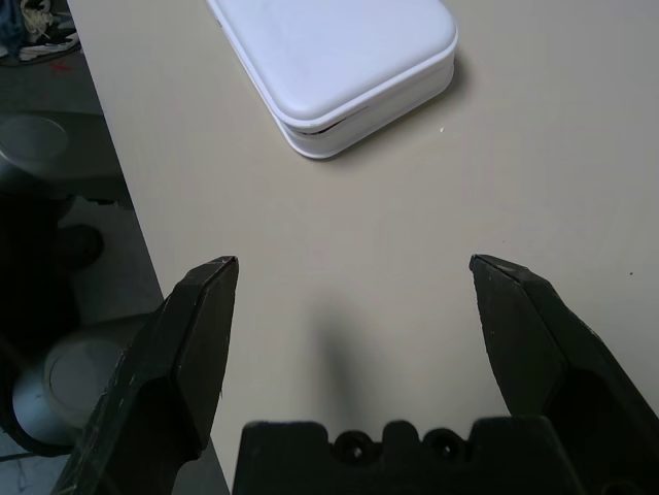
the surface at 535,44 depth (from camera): 187 millimeters
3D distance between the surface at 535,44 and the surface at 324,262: 141 millimeters
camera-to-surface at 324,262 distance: 177 millimeters
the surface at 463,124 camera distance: 183 millimeters
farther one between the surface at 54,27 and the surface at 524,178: The surface at 54,27
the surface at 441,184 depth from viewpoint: 177 millimeters
